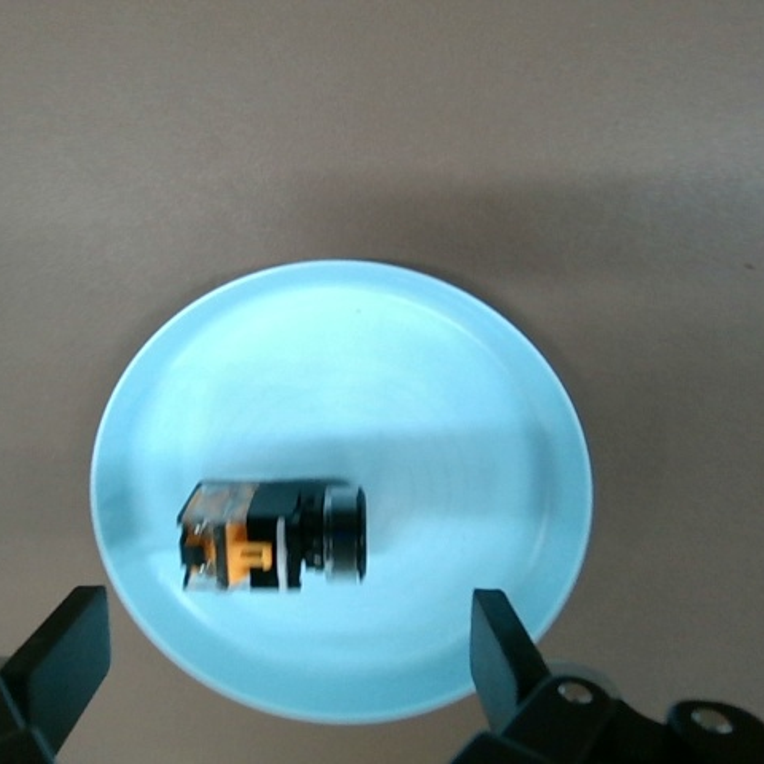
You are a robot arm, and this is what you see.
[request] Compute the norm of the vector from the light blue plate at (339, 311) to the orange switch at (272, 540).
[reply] 0.083 m
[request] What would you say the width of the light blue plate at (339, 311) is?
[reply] 0.184 m
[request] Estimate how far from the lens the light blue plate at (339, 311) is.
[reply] 0.219 m
